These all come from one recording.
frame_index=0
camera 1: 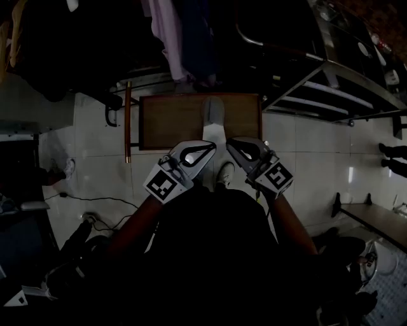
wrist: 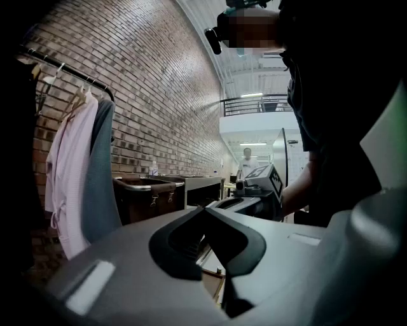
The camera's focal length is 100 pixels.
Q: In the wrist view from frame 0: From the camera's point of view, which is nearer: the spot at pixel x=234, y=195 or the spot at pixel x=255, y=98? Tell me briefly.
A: The spot at pixel x=234, y=195 is nearer.
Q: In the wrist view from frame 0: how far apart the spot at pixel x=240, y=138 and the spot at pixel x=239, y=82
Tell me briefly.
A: It's about 2.85 m.
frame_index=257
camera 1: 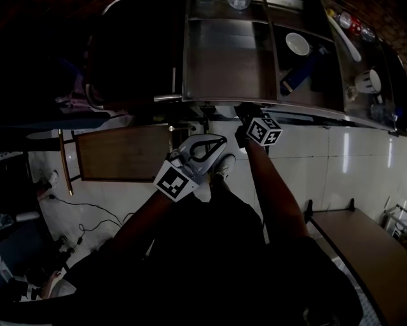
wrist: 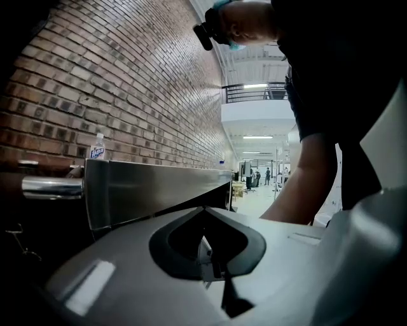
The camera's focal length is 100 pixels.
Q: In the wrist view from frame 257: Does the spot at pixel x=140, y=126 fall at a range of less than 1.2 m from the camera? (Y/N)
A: Y
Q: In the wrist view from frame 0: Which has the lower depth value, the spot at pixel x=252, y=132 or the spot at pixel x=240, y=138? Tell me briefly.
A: The spot at pixel x=252, y=132, I think.
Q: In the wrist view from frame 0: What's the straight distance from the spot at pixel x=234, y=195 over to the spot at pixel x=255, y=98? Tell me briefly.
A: approx 4.19 m
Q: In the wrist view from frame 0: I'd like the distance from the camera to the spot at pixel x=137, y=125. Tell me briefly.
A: The camera is 0.71 m from the spot at pixel x=137, y=125.
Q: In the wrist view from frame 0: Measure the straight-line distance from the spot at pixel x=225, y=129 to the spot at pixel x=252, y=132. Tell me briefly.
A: My estimate is 0.92 m.
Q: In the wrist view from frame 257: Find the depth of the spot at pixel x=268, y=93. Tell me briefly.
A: Somewhere near 2.33 m.
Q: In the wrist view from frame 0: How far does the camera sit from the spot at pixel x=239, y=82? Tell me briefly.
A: It's 3.63 m away.
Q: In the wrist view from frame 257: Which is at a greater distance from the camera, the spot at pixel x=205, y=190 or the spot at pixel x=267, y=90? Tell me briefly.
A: It's the spot at pixel x=267, y=90.
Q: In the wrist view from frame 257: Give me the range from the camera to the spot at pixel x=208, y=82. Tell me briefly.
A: Roughly 1.69 m.
